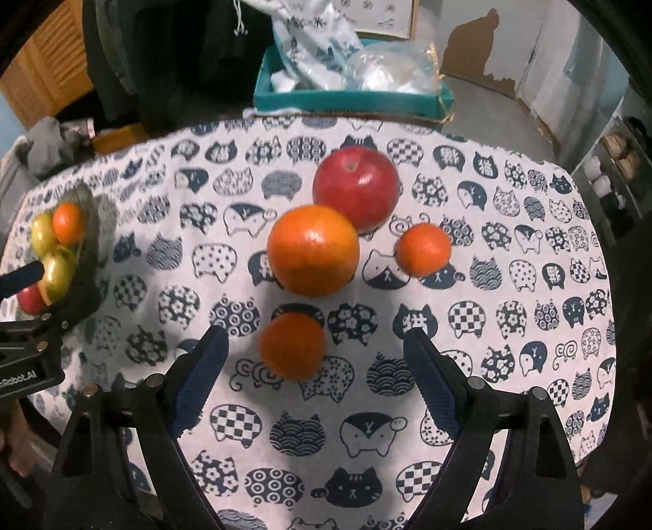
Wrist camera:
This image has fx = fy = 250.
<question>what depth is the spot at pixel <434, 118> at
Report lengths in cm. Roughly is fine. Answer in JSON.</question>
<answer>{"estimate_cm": 36}</answer>
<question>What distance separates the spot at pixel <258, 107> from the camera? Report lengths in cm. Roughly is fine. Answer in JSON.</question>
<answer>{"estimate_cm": 36}</answer>
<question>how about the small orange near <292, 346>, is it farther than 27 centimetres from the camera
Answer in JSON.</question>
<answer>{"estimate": false}</answer>
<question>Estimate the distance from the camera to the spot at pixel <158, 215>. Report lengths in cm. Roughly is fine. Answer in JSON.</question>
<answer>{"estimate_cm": 21}</answer>
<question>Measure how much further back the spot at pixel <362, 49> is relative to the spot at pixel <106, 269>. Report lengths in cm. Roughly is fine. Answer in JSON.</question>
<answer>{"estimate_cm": 12}</answer>
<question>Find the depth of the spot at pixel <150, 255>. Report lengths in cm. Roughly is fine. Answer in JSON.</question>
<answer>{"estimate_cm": 20}</answer>
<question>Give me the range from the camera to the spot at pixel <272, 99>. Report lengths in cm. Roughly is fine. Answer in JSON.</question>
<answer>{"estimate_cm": 34}</answer>
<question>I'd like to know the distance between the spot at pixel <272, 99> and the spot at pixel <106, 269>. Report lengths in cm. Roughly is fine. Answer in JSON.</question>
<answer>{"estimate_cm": 34}</answer>
